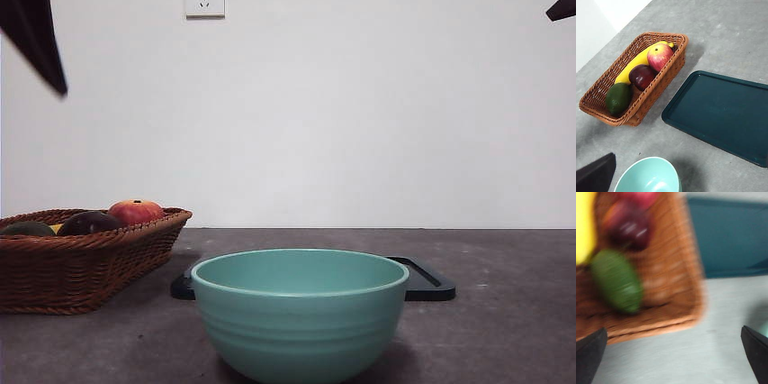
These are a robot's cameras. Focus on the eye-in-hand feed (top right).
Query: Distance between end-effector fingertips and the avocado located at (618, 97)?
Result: 0.428 meters
